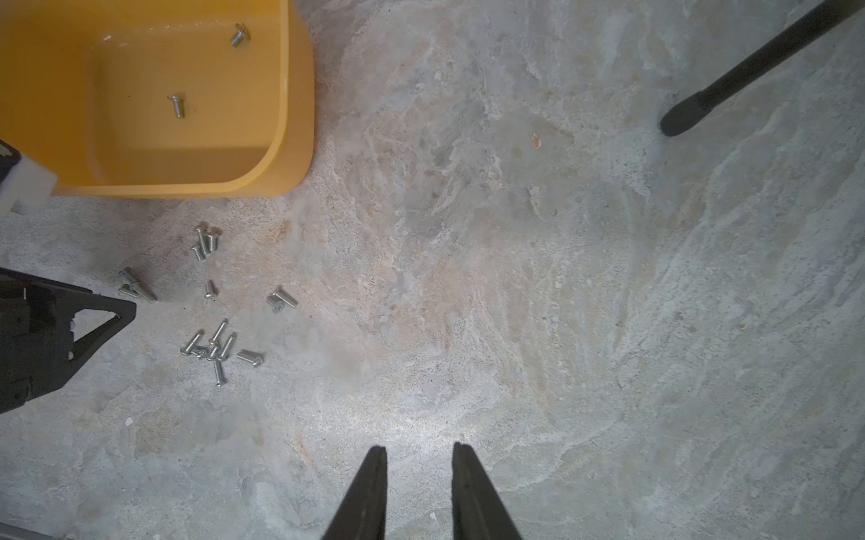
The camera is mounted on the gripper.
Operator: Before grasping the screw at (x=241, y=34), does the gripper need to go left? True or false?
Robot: true
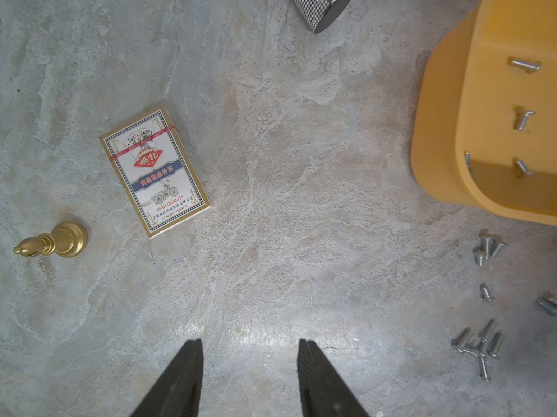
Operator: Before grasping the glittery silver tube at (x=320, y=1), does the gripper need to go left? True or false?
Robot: false
